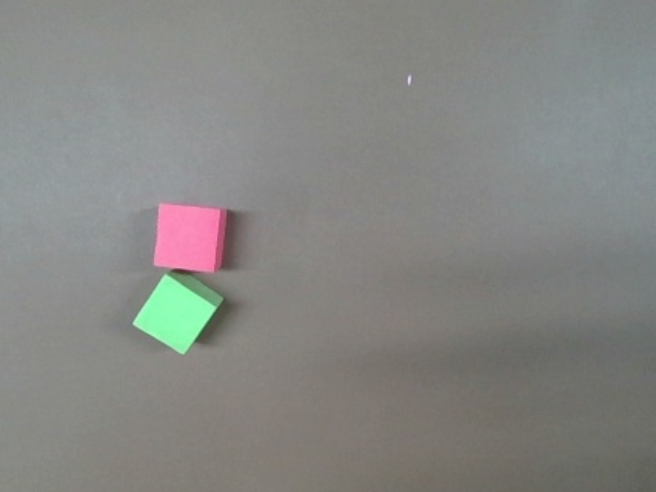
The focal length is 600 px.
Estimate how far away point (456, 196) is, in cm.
61.1
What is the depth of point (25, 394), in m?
0.666
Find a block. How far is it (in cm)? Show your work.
Position in the image: (174, 313)
Edge pixels: (158, 339), (198, 280)
Span in pixels = √((198 − 158)² + (339 − 280)²) = 71 px
Real span ≈ 7.1 cm
Distance from the camera = focal length × real span / span in pixels = 600 × 7.1 / 71 = 60.0 cm
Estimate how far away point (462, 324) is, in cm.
63.3
